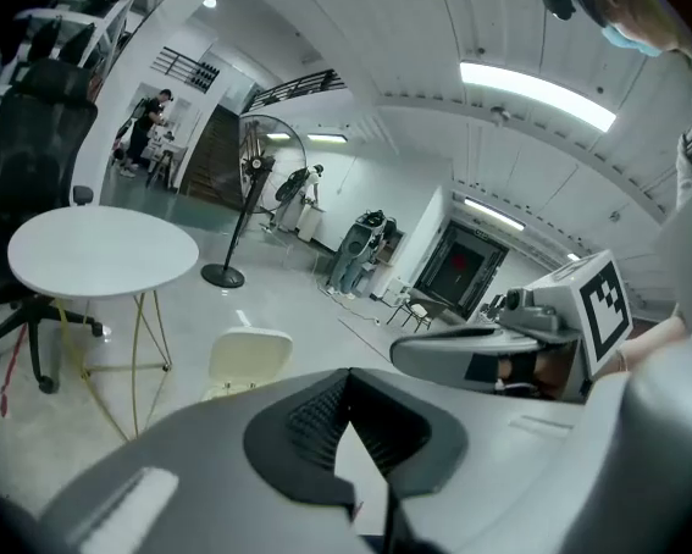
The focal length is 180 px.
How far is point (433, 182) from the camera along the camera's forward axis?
9.224ft

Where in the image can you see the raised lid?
(247, 355)

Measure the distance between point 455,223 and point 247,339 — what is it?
19.929ft

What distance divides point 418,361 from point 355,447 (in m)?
1.023

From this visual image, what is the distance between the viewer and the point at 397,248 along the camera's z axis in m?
3.020

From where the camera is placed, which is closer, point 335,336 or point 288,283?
point 335,336

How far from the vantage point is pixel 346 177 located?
372.5cm

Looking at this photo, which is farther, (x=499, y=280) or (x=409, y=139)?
(x=499, y=280)

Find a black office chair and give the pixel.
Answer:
(18,155)

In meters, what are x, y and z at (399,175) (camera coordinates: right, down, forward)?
(1.001, -1.920, 3.117)

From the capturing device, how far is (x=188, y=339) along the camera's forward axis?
0.814 meters

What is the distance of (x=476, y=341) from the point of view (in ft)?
0.344

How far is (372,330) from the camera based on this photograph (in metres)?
2.109

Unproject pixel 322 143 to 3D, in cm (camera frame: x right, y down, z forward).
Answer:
(-60.6, -346.1, 413.3)

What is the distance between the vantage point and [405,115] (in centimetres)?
210.8

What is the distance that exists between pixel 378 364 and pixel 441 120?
3.079 m

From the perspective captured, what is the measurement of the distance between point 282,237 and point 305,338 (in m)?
2.223

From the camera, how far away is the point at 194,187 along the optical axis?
8.314 ft

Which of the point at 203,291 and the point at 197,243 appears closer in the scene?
the point at 203,291
